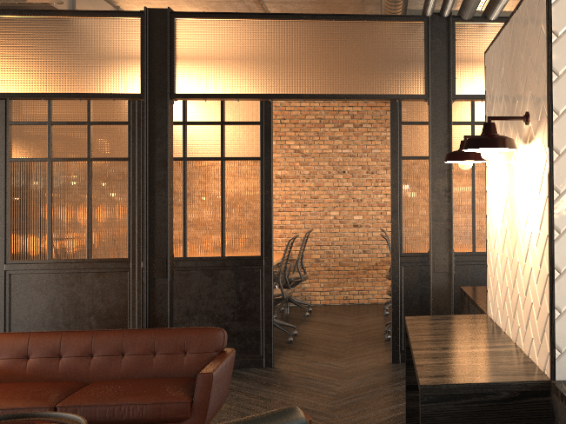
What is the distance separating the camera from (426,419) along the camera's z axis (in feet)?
7.08

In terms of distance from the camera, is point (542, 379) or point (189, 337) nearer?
point (542, 379)

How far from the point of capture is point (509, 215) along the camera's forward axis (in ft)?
9.13

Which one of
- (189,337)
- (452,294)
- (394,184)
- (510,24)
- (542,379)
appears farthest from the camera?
(394,184)

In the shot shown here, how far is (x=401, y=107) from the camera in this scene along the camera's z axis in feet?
20.2

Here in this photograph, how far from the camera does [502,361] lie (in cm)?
239

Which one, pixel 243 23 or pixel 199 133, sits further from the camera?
pixel 199 133

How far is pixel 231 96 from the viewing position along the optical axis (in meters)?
5.27

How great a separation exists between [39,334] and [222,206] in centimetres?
200

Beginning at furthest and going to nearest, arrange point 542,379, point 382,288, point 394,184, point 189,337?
point 382,288 > point 394,184 > point 189,337 > point 542,379

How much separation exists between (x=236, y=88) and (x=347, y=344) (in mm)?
3004

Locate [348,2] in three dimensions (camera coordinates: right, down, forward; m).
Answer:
(0.55, -1.80, 6.18)

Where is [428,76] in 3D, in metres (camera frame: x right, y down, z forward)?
(1.03, -0.97, 5.08)

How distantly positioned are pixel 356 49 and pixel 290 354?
2984 millimetres

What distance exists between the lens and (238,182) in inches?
251

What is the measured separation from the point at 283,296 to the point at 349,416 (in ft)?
8.80

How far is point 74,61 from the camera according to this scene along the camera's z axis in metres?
5.44

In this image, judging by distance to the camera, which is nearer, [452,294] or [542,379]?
[542,379]

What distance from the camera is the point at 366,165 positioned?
9.92 m

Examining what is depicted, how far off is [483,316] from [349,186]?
666cm

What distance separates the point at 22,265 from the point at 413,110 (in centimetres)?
345

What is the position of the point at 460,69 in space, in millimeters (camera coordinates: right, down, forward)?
(1267, -1037, 5083)

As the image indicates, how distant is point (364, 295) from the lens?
9.93 metres
